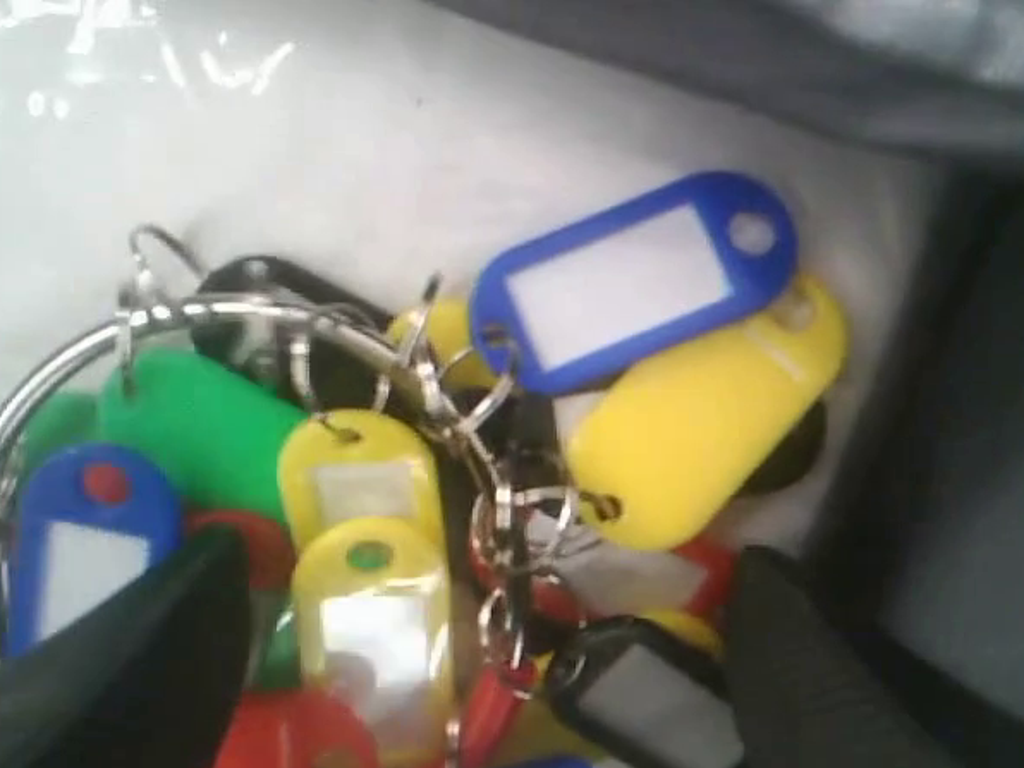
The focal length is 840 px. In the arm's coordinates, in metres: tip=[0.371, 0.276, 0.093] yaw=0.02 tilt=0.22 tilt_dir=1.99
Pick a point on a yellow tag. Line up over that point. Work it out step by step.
Yellow tag: at (696, 413)
Spot straight below the gripper: (491, 602)
Gap right in the picture: about 0.027 m
Gap up in the picture: about 0.029 m
Picture right, in the arm's axes = (cos(yaw), sin(yaw)) = (cos(0.02), sin(0.02)) = (1.000, 0.020)
Picture up, in the arm's axes = (-sin(yaw), cos(yaw)) = (-0.020, 1.000)
Move = gap right * picture right + gap up * picture up = 0.027 * (1.000, 0.020) + 0.029 * (-0.020, 1.000) = (0.026, 0.030) m
New position = tip + move = (0.371, 0.276) + (0.026, 0.030) = (0.397, 0.306) m
Length of the move = sqrt(0.026^2 + 0.030^2) = 0.040 m
Already lined up (within 0.02 m)? 0.040 >= 0.02, so no
